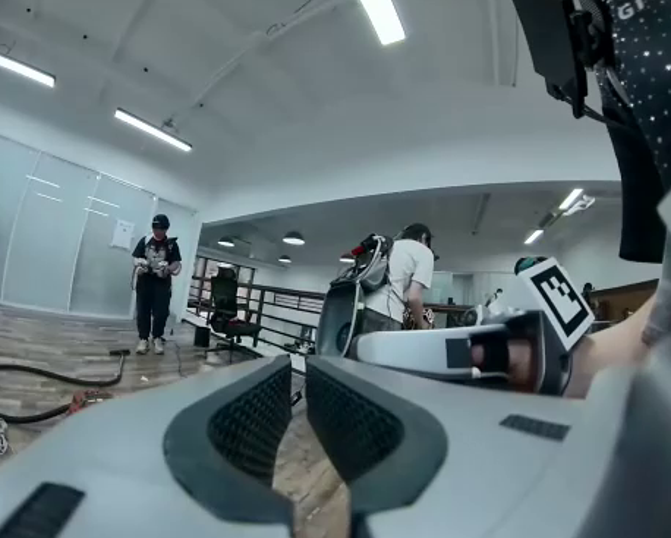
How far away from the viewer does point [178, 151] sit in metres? Approximately 3.40 metres.
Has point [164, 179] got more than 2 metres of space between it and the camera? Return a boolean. True
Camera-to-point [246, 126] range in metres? Approximately 3.30 metres.
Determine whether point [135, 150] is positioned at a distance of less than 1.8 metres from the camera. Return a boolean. False
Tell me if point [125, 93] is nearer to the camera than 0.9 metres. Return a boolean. False
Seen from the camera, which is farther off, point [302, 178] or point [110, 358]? Point [302, 178].
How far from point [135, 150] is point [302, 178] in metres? Approximately 3.30 metres.
